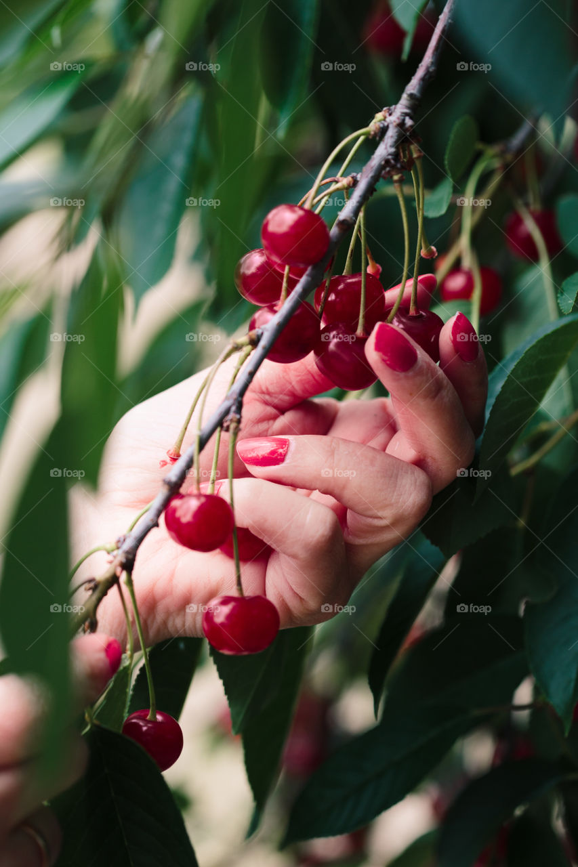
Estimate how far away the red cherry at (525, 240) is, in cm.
75.4
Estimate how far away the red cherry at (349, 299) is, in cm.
55.2
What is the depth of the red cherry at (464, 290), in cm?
68.1
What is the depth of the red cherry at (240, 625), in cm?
52.2
